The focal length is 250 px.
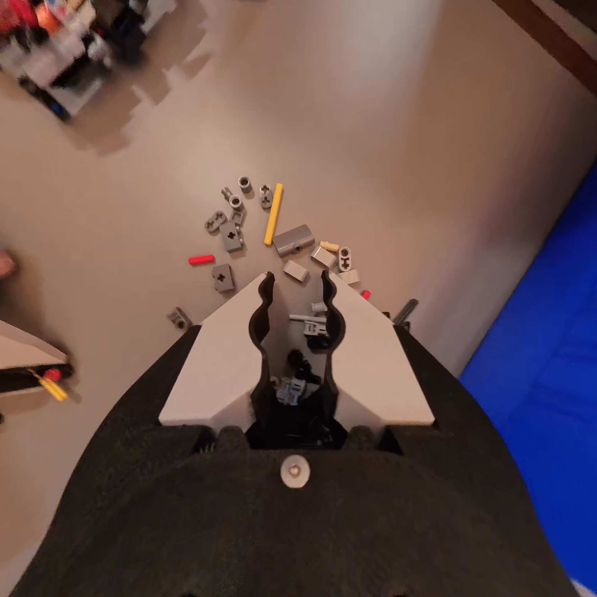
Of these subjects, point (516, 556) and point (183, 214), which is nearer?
point (516, 556)

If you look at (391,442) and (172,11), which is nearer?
(391,442)

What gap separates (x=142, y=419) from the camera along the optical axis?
0.06 metres

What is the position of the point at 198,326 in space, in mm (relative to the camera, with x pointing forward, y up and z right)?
(92, -10, -37)

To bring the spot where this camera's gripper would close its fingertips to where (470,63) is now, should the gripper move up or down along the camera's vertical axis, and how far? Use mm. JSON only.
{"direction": "up", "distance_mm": 145}

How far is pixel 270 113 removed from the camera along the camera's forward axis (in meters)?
0.17

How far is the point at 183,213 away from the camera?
0.528 feet

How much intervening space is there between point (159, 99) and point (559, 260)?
26.3cm

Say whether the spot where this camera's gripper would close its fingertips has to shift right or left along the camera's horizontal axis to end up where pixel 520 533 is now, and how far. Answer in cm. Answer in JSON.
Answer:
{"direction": "right", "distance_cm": 3.9}

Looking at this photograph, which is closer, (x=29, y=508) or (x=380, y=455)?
(x=380, y=455)

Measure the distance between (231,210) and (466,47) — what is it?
0.20 metres

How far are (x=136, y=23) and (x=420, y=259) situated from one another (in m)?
0.21

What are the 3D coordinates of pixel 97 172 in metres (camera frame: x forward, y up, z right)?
(0.160, 0.080, -0.128)

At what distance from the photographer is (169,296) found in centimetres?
15.9

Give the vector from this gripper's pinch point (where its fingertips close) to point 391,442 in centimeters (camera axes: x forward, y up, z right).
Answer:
(-9.0, -5.1, 2.3)

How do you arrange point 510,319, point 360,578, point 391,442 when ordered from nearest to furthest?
point 360,578, point 391,442, point 510,319

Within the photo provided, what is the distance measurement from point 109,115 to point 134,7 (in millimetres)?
57

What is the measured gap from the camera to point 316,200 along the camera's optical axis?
0.16m

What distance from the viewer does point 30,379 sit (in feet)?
0.48

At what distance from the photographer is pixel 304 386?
0.503 ft

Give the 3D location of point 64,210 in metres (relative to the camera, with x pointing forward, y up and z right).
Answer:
(0.158, 0.056, -0.148)

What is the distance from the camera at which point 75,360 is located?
0.16m

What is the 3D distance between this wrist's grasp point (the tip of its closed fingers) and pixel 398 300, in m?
0.07

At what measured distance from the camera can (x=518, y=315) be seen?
0.15 meters

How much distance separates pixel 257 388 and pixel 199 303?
0.11 meters

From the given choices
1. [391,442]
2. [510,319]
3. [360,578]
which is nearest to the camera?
[360,578]

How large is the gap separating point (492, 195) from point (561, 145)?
0.195ft
